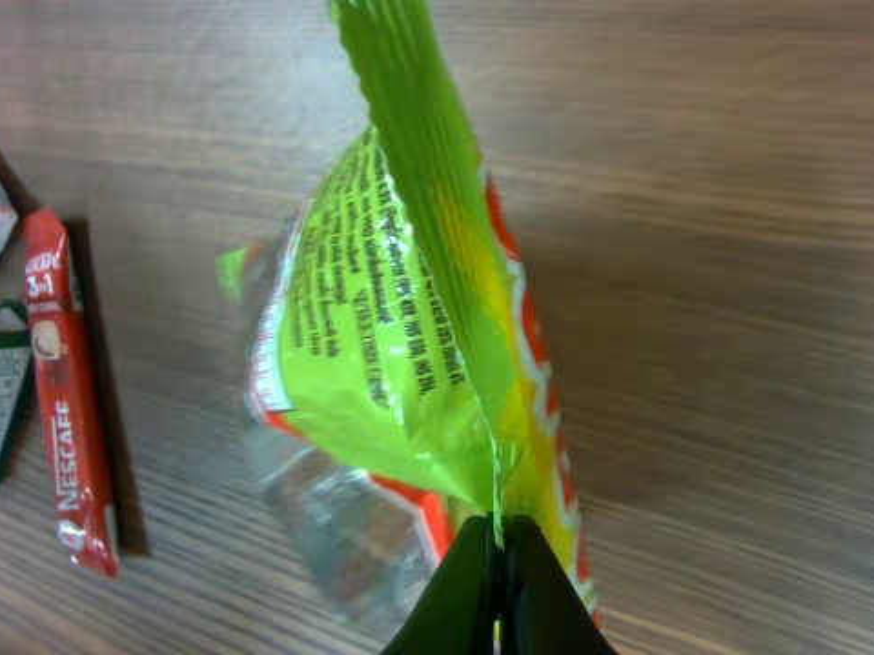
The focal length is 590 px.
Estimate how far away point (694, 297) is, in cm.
16.4
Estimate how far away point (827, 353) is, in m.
0.155
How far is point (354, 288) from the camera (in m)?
0.102
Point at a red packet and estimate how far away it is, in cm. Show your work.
Location: (62, 362)
Opposite edges: (41, 210), (93, 568)
Apparent span = sqrt((93 - 41)**2 + (568 - 210)**2) = 362 px
Physical span ~ 15.2 cm
Distance from the camera = focal length * physical span / apparent span = 590 * 15.2 / 362 = 24.8 cm
